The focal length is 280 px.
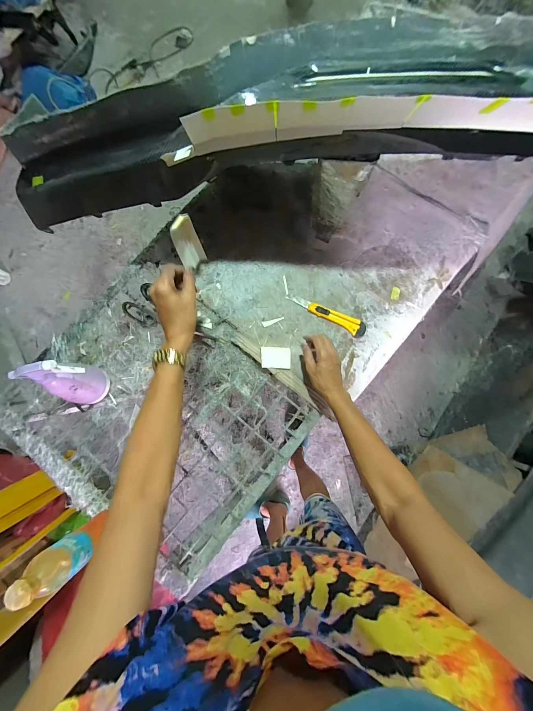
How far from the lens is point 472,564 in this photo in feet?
0.860

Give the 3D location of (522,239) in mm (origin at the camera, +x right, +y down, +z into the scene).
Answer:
(1243, -566, 1340)

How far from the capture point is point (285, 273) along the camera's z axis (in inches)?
27.41

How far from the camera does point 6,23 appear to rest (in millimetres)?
1252

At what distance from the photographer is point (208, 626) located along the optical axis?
0.286 m

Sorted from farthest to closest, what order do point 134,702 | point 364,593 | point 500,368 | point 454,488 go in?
point 500,368 → point 454,488 → point 364,593 → point 134,702

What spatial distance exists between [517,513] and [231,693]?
1.016 m

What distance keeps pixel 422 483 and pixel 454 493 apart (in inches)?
5.52

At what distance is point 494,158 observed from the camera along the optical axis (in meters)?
0.708

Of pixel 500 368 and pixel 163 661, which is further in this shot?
pixel 500 368

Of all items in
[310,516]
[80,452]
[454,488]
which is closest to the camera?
[80,452]

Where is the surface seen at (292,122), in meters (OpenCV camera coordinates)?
(0.037, -0.336, 0.398)

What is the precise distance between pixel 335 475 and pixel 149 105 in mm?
1385

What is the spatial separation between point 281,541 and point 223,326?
0.540 meters

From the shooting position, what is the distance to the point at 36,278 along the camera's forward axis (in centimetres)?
152.9

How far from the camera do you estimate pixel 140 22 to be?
1751 mm

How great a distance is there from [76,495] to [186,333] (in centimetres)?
46.0

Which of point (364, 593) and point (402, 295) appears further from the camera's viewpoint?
point (402, 295)

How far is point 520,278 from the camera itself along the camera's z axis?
128.9 centimetres

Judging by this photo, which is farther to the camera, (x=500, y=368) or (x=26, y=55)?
(x=26, y=55)

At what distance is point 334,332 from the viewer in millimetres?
665

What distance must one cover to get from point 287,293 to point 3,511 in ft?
4.672

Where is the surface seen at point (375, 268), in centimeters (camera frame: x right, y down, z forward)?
(27.7, -22.0, 69.9)
